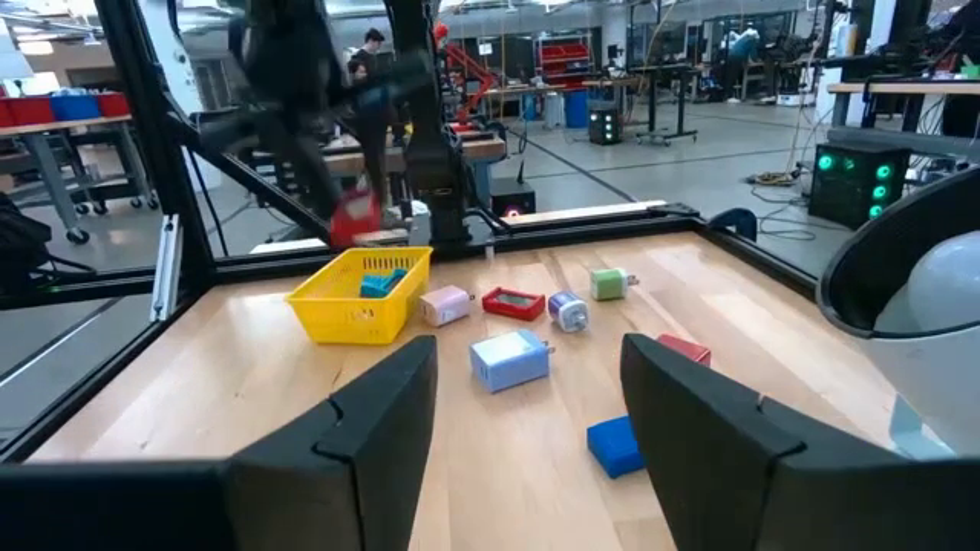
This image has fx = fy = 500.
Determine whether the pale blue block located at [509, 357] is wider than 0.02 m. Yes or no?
Yes
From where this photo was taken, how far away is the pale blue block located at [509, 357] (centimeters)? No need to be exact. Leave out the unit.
41
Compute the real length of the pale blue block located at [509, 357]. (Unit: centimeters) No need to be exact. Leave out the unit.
7
